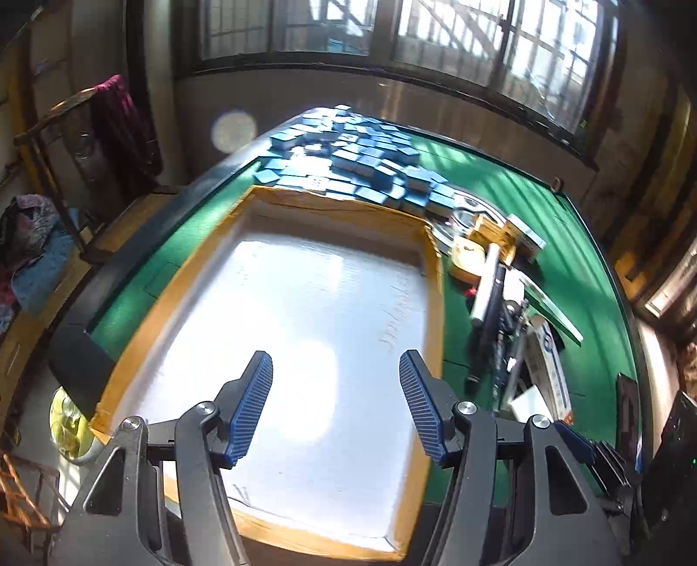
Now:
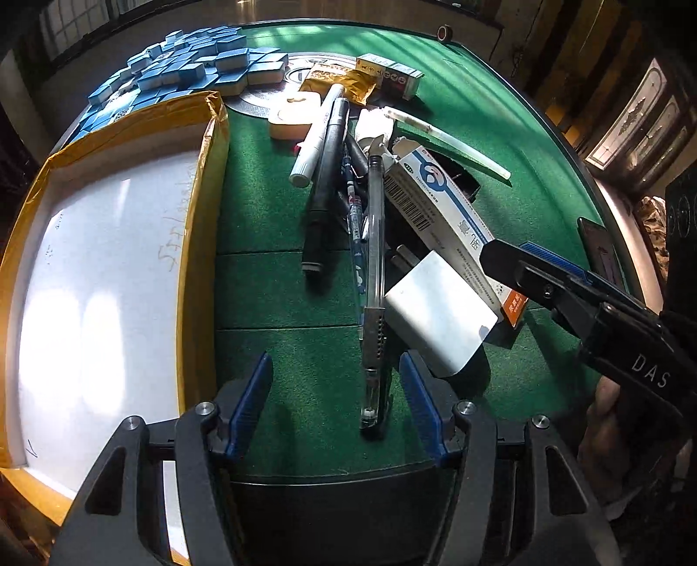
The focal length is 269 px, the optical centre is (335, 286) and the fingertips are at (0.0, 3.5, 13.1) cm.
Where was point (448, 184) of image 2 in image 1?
[552, 348]
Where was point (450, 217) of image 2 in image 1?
[549, 369]
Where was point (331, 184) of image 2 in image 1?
[491, 330]
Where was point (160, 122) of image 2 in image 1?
[375, 221]
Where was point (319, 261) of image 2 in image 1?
[477, 376]
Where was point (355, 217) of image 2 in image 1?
[500, 355]
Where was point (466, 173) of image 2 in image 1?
[558, 336]
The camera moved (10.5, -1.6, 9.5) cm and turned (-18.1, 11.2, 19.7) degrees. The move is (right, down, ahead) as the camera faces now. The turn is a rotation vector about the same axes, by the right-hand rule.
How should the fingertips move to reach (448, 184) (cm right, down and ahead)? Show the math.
Same point in image 1: (552, 348)
Lens distortion: too large to triangulate
Estimated depth ≈ 14.0 cm
Right of the camera ≈ 6.6 cm
Down from the camera ≈ -6.0 cm
From the fingertips = (right, down, depth) - fingertips = (6.6, -6.0, 14.0) - (0.0, 3.5, 13.1) = (6.6, -9.5, 0.9) cm
If I closed now, would that point be between the fingertips? no
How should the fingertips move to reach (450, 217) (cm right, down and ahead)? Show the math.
Same point in image 1: (549, 369)
Lens distortion: too large to triangulate
Estimated depth ≈ 13.6 cm
Right of the camera ≈ 6.4 cm
Down from the camera ≈ -3.8 cm
From the fingertips = (right, down, depth) - fingertips = (6.4, -3.8, 13.6) - (0.0, 3.5, 13.1) = (6.4, -7.3, 0.5) cm
If I closed now, would that point be between the fingertips? no
